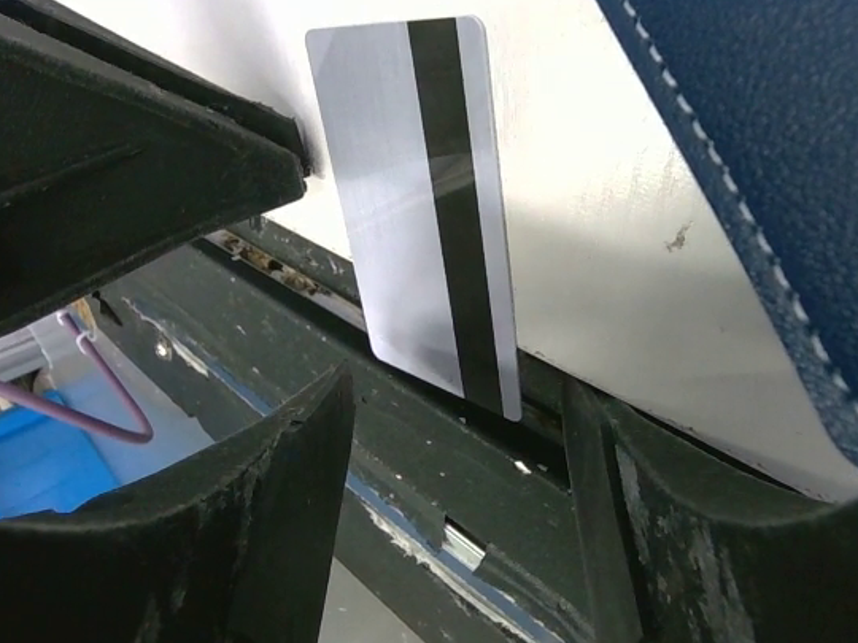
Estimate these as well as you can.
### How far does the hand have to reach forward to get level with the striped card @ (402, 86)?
About 3.1 cm, forward only.

